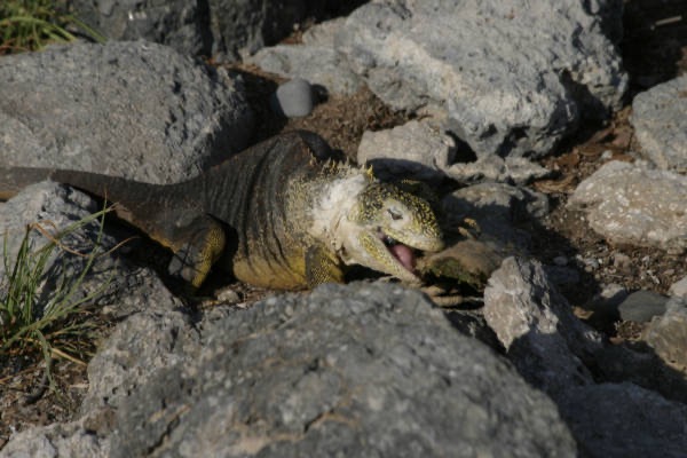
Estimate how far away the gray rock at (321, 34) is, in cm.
645.7
